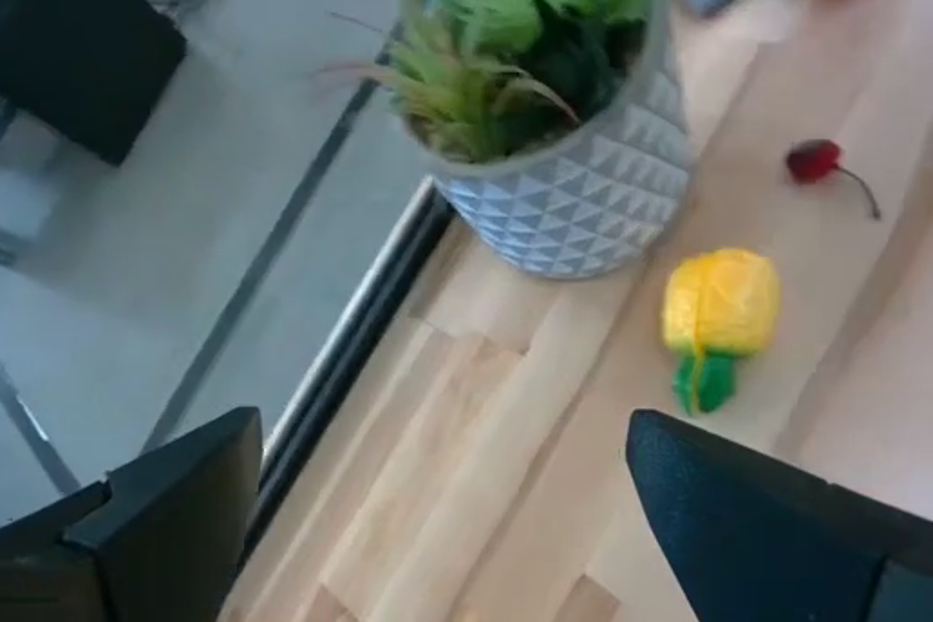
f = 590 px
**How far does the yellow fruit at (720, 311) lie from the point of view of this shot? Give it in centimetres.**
Approximately 26.8 centimetres

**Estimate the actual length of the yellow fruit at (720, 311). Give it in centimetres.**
Approximately 7.6 centimetres

